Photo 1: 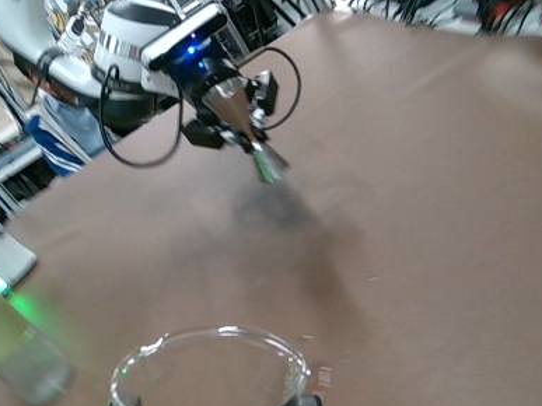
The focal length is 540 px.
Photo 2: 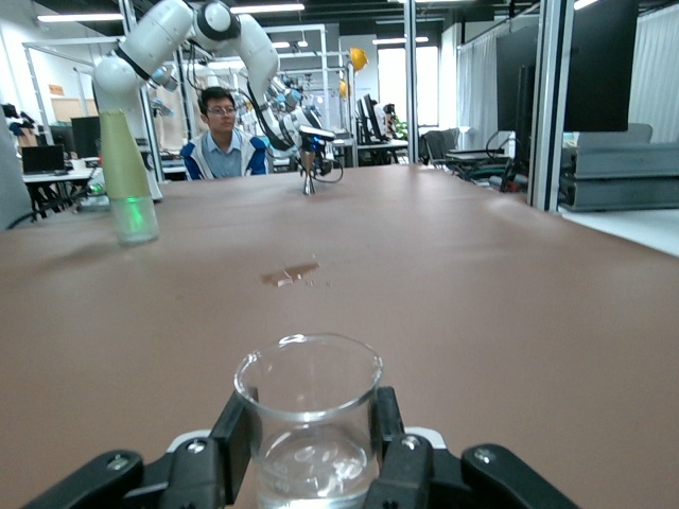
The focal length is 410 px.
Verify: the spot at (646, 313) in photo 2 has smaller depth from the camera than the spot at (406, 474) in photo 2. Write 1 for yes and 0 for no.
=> 0
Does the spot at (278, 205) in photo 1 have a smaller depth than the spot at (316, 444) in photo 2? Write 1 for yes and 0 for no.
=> 0
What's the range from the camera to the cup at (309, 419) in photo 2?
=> 0.125 m
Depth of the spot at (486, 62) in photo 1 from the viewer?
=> 0.807 m
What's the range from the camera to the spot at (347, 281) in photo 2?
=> 0.500 m
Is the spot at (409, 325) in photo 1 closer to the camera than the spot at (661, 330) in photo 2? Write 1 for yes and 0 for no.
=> 0
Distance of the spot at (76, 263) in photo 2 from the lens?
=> 0.657 m
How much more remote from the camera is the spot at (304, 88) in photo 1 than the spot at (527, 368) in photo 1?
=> 0.788 m
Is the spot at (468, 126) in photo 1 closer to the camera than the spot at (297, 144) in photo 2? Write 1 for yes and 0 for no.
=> 1
